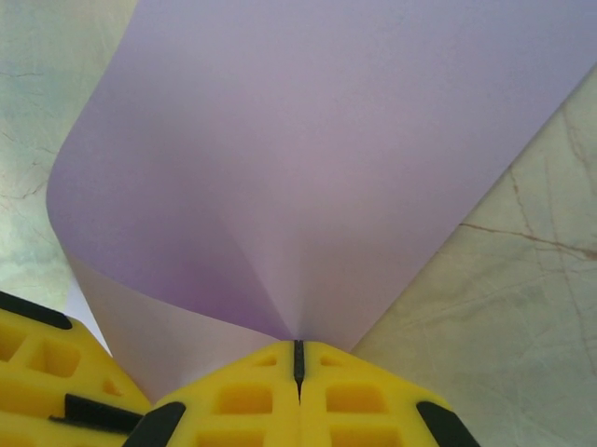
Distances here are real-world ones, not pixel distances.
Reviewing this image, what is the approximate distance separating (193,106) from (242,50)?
2.0cm

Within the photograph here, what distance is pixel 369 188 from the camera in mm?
80

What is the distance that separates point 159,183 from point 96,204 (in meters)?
0.03

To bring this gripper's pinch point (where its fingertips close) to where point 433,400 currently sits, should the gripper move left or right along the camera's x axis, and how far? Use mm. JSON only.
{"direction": "right", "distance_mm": 23}

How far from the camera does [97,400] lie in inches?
3.23

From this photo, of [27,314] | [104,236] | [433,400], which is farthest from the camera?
[104,236]

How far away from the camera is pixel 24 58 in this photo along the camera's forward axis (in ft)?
0.42

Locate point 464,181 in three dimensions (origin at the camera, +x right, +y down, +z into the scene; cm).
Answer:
(3.3, -0.8, 7.1)

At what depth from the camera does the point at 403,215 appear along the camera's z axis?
0.08 m

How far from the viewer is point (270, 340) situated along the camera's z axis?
10.1 cm

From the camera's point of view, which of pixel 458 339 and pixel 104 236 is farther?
pixel 104 236

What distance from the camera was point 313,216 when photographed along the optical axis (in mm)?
87

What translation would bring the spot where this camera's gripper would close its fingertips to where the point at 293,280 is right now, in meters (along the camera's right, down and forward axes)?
(-0.002, -0.021, 0.000)

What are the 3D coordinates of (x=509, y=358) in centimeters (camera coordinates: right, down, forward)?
(4.4, 2.7, 7.4)

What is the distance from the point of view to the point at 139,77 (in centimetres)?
10.4

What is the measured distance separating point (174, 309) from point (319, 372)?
0.06 m

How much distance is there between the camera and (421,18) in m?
0.07

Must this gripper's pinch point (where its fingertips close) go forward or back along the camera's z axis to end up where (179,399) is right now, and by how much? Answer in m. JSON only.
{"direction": "back", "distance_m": 0.028}

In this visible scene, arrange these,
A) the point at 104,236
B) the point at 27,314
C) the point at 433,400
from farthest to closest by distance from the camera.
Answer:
1. the point at 104,236
2. the point at 27,314
3. the point at 433,400

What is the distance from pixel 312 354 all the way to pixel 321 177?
40 millimetres

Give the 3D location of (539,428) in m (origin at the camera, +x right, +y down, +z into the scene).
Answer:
(0.050, 0.042, 0.074)

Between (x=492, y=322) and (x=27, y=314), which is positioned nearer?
(x=492, y=322)

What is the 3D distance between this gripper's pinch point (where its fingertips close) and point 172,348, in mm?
48

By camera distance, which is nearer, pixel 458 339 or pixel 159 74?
pixel 458 339

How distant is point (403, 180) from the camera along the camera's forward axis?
0.08 m

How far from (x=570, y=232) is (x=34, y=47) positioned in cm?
16.3
